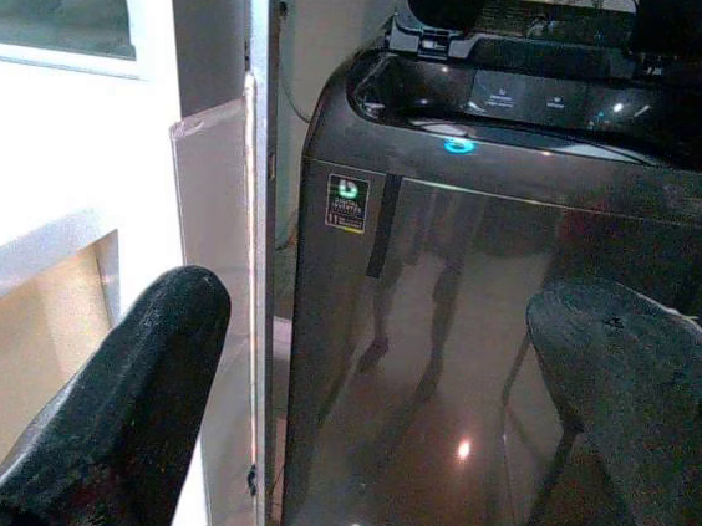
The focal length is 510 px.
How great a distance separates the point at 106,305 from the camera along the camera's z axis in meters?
0.427

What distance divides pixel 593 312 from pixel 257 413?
0.612 meters

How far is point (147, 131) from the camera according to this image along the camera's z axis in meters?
0.367

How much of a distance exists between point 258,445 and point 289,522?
0.157 meters

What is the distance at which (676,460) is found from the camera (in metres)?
0.067

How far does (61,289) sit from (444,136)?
13.14 inches

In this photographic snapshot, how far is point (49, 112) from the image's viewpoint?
1.280ft

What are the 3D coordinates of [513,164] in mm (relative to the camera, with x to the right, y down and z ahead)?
(138, -84, 431)

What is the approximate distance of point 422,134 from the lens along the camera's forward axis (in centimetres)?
44.0

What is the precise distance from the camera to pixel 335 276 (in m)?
0.511

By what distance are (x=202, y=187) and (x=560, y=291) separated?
37.8cm

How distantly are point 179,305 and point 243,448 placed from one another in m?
0.630

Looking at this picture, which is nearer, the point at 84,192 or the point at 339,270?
the point at 84,192

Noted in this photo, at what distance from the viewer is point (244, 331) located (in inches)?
22.24

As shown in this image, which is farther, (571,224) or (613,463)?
(571,224)

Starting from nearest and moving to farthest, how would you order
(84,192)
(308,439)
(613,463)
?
1. (613,463)
2. (84,192)
3. (308,439)

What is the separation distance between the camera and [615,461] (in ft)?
0.262

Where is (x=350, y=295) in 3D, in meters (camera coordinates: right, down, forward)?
(-0.001, 0.033, 0.515)

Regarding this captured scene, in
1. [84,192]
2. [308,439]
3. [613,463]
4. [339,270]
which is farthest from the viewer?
[308,439]

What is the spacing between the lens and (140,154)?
0.369m

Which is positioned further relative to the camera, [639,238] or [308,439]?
[308,439]

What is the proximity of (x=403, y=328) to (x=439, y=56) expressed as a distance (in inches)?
13.70

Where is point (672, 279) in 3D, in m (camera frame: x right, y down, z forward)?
(0.275, 0.014, 0.433)
